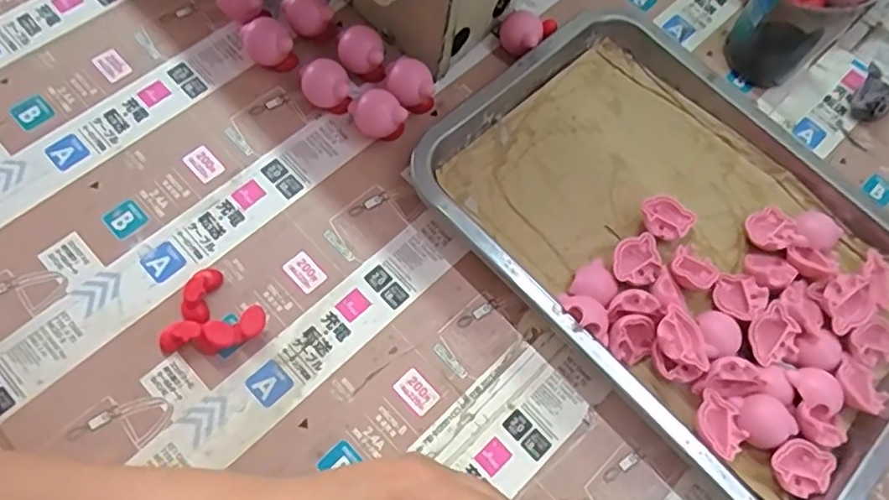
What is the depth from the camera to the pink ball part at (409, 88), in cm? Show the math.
Opposite edges: (411, 57), (411, 112)
True span across the line of sight ≈ 3.6 cm
Apparent span = 112 − 57 = 55 px
Focal length ≈ 620 px
Depth = focal length × true span / apparent span = 620 × 3.6 / 55 = 40.6 cm
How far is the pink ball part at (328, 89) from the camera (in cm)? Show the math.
Opposite edges: (326, 58), (326, 110)
True span across the line of sight ≈ 3.4 cm
Apparent span = 110 − 58 = 52 px
Depth = focal length × true span / apparent span = 620 × 3.4 / 52 = 40.5 cm
